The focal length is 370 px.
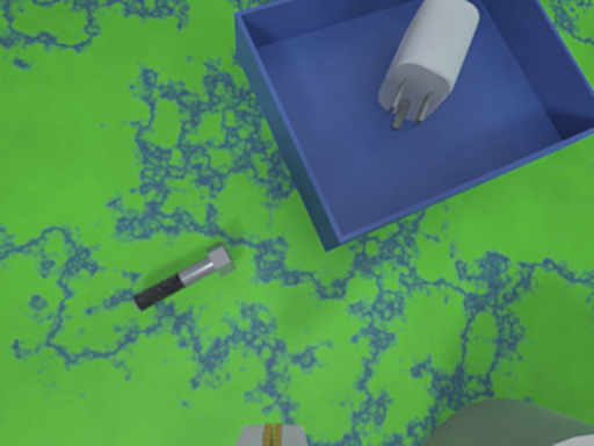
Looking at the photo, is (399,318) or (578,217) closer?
(399,318)

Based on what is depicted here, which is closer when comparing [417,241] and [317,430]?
[317,430]

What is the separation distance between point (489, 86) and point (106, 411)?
0.24 m

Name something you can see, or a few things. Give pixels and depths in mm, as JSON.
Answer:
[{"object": "tray", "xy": [348, 122], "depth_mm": 184}, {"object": "plug", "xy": [428, 59], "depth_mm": 152}, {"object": "bolt", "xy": [187, 277], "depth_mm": 152}]

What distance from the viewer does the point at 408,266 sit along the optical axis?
17.6 centimetres

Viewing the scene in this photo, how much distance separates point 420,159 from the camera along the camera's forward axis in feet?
0.61

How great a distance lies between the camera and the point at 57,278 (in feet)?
0.51

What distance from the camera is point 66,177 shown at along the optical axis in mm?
164

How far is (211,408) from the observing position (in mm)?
152

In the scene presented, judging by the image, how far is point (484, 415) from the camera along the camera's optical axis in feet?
0.50

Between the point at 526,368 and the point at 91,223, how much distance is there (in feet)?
0.68

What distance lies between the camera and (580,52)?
21.7cm

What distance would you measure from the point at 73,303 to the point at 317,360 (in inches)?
4.15

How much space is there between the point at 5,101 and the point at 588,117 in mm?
276

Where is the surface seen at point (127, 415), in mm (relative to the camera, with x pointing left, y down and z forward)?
(68, 77, 148)

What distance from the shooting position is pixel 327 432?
0.511 feet

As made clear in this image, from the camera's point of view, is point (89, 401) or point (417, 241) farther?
point (417, 241)

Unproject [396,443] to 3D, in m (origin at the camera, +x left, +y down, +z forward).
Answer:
(-0.042, 0.094, 0.158)
